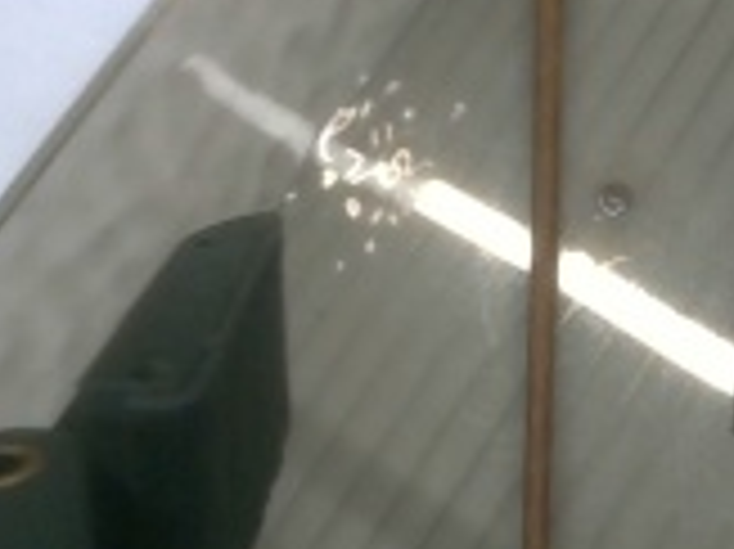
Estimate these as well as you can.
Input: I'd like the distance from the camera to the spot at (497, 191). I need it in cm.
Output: 23.5 centimeters.
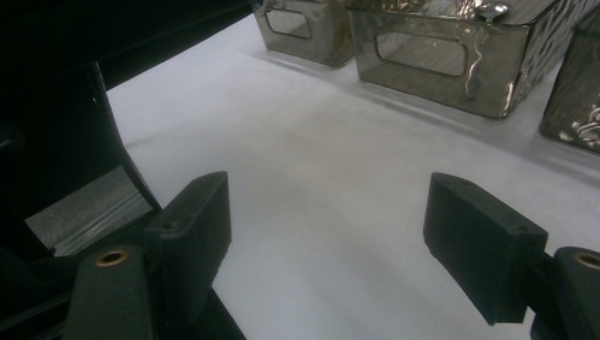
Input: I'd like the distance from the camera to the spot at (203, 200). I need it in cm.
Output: 7.9 centimeters.
